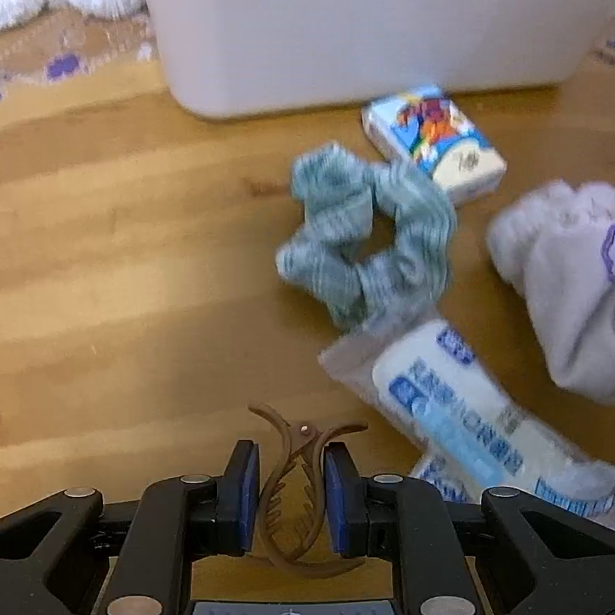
Find the distance between the cream storage bin at <263, 23> and the scrunchie at <338, 188>. Tell me briefly.
Roughly 7.8 cm.
How much is the width of the scrunchie at <338, 188>? Tell me briefly.
Close to 6.1 cm.
Depth estimate for the cream storage bin, please. Tell me briefly.
Estimated at 14.7 cm.
